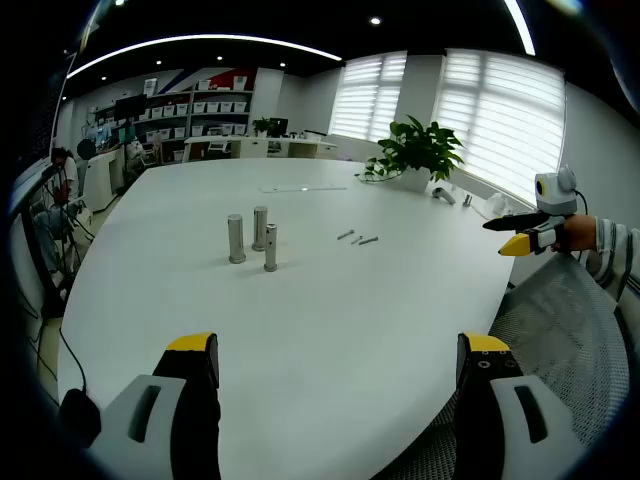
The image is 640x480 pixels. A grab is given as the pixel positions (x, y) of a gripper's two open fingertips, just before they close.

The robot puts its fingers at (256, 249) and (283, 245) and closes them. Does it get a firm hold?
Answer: Yes

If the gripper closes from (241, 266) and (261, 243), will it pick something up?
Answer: No

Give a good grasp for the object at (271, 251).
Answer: [[257, 245], [283, 249]]

